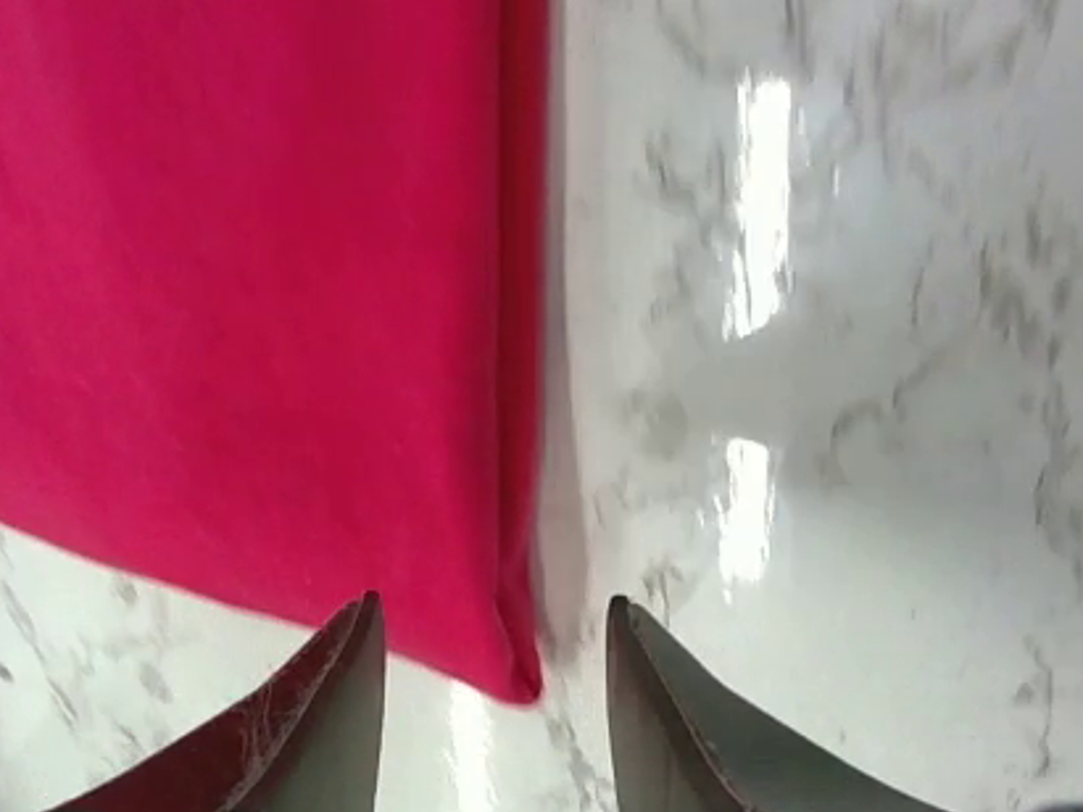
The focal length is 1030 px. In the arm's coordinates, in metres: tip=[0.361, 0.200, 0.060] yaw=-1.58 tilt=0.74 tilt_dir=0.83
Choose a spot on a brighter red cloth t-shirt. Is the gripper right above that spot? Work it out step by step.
Brighter red cloth t-shirt: pixel (180, 146)
Spot straight below the gripper: (638, 517)
Error right in the image ≈ -0.095 m
Error up in the image ≈ 0.060 m
Image right, in the arm's axes = (cos(yaw), sin(yaw)) = (cos(-1.58), sin(-1.58)) = (-0.009, -1.000)
Image up, in the arm's axes = (-sin(yaw), cos(yaw)) = (1.000, -0.009)
Move = error right * image right + error up * image up = -0.095 * (-0.009, -1.000) + 0.060 * (1.000, -0.009) = (0.061, 0.094) m
New position = tip + move = (0.361, 0.200) + (0.061, 0.094) = (0.422, 0.294) m
Length of the move = sqrt(0.061^2 + 0.094^2) = 0.112 m
Lined up (within 0.02 m)? 0.112 >= 0.02, so no
